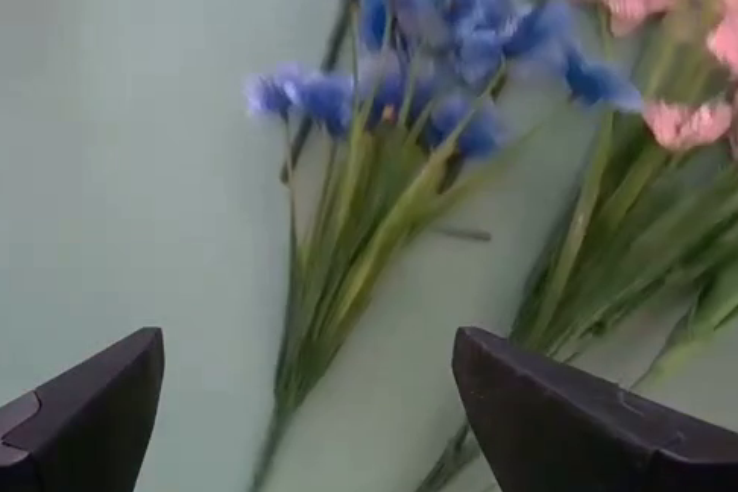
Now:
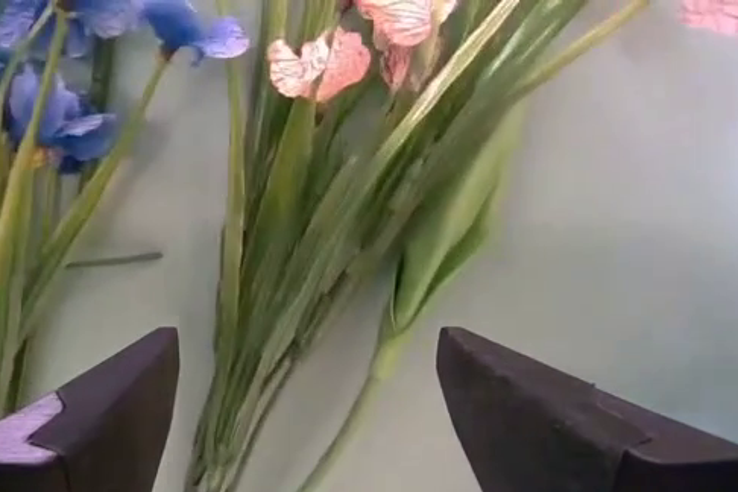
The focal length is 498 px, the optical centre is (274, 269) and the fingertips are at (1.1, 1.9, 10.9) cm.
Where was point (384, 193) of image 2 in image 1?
[720, 229]
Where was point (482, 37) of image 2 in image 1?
out of view
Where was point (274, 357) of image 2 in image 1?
[579, 328]
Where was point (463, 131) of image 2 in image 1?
out of view
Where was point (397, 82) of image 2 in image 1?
out of view
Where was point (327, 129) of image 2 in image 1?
[671, 170]
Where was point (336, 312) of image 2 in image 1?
[644, 307]
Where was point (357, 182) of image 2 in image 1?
[698, 216]
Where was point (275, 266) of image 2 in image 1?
[609, 259]
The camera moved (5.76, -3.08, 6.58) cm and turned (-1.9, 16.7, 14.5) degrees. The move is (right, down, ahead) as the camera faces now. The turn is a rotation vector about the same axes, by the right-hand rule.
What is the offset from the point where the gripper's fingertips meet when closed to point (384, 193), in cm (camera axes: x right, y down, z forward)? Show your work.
In image 1: (720, 229)
Lens distortion: small
Without the rotation = (720, 229) rotated by (1.9, -16.7, -14.5) degrees = (490, 145)
Shift in x = 490 - 384 = 106 px
Pixels from centre = 490 - 274 = 216 px
Depth = (focal length * move right - pixels from centre * move ahead) / shift = (498 * 5.76 - 216 * 6.58) / 106 = (2868.48 - 1421.28) / 106 = 1447.2 / 106 = 13.7 cm
Right of the camera = (x - centre x) * depth / focal length = (384 - 274) * 13.7 / 498 = 3.0 cm
Down from the camera = (y - centre y) * depth / focal length = (193 - 269) * 13.7 / 498 = -2.1 cm
Offset = (right, down, depth) - fingertips = (3.0, -2.1, 13.7) - (1.1, 1.9, 10.9) = (1.9, -4.0, 2.8) cm
Is that point where the fingertips would close? no
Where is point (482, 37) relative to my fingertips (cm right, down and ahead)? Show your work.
In image 1: out of view, so can't triangulate
Estimated depth: about 12.7 cm
Right of the camera = (x - centre x) * depth / focal length = (482 - 274) * 12.7 / 498 = 5.3 cm
Down from the camera = (y - centre y) * depth / focal length = (37 - 269) * 12.7 / 498 = -5.9 cm
Offset = (right, down, depth) - fingertips = (5.3, -5.9, 12.7) - (1.1, 1.9, 10.9) = (4.2, -7.8, 1.8) cm
Is that point where the fingertips would close? no
